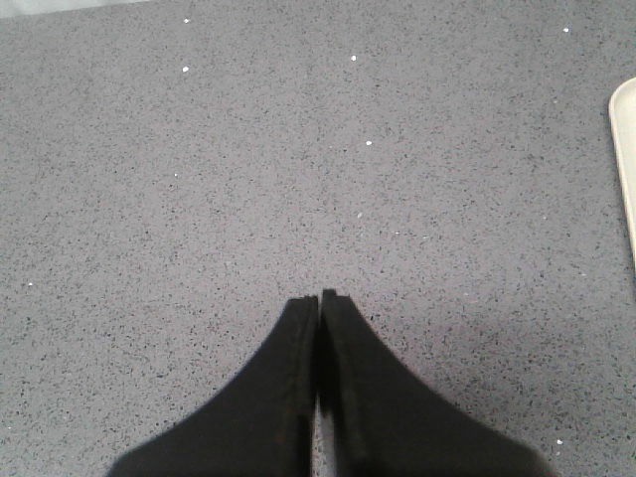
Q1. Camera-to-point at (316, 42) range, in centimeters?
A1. 52.1 centimeters.

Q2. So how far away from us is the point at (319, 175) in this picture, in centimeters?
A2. 44.2 centimeters.

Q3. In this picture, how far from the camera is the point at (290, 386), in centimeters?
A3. 8.0 centimeters.

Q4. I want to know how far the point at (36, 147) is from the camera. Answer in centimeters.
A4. 53.7 centimeters.

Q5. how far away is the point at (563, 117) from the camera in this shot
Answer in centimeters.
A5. 41.6 centimeters.

